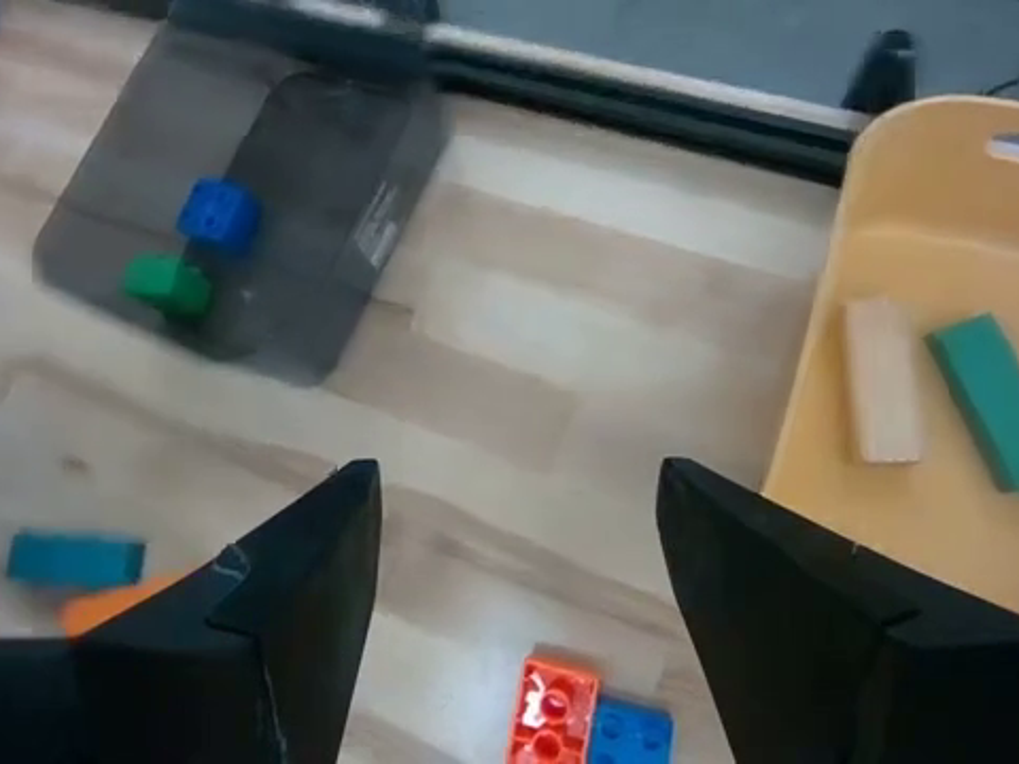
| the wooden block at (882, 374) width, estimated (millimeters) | 28 |
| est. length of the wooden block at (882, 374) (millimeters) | 73 |
